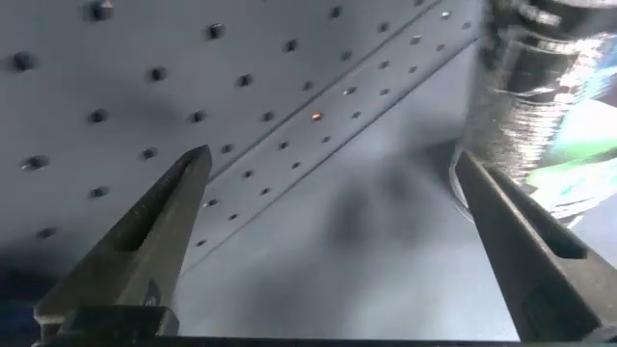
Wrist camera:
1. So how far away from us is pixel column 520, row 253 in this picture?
Around 0.088m.
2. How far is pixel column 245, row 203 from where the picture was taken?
Around 0.193m.
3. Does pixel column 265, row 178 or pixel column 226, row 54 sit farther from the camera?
Pixel column 265, row 178.
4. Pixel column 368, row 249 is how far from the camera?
Around 0.184m.
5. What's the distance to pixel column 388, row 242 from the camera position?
Around 0.183m.
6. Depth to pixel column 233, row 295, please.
Around 0.190m.
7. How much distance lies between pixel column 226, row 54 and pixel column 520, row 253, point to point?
Around 0.117m.
